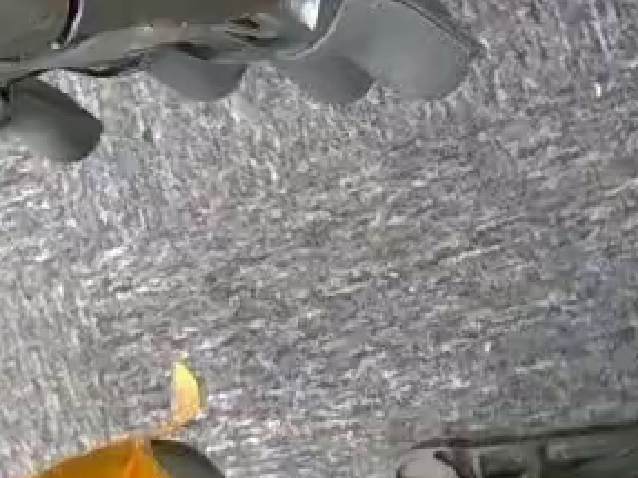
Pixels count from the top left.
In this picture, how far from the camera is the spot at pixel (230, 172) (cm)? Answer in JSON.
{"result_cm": 64.7}
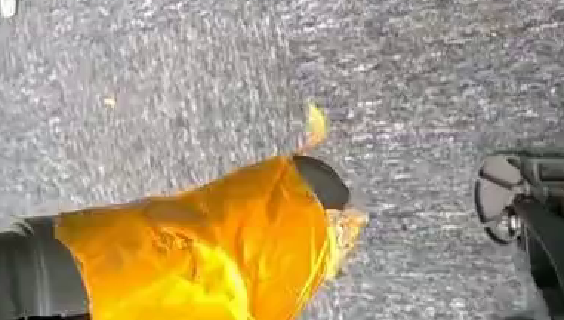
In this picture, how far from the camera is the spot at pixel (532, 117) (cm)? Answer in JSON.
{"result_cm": 55.3}
